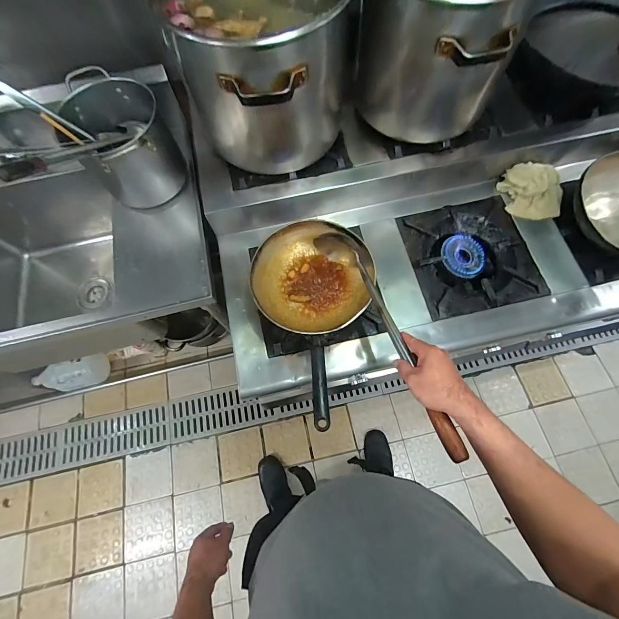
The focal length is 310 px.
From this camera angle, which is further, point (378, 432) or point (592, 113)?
point (378, 432)

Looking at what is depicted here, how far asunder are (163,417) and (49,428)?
62.0 cm

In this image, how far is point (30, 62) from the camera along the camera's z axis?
860 millimetres

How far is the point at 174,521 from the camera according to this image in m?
1.448

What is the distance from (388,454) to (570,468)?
89.9 centimetres

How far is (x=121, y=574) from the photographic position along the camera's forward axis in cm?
139.5

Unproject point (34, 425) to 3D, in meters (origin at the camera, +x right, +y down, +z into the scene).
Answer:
(-1.457, 0.615, 1.689)

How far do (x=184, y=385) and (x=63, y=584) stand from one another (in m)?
0.961

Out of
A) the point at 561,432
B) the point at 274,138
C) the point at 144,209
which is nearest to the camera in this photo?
the point at 274,138

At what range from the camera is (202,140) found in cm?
82.0

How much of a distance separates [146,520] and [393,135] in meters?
1.834

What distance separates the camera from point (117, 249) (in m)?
0.843

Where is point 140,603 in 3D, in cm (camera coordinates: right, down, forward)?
(-72.0, 125.2, 135.1)

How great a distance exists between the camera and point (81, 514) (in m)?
1.508

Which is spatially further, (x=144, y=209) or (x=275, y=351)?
(x=144, y=209)

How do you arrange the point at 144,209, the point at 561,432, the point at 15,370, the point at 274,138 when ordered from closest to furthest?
the point at 274,138
the point at 144,209
the point at 15,370
the point at 561,432

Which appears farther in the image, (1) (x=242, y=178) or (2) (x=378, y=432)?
(2) (x=378, y=432)

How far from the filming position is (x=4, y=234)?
1.167 metres

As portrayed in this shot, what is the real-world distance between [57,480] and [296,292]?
1.710m

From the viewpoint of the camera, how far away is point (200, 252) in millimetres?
814

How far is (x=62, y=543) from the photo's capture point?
1.471 meters

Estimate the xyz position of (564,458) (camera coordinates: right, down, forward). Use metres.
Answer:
(1.248, 0.727, 1.519)

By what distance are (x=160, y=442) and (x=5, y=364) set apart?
28.68 inches
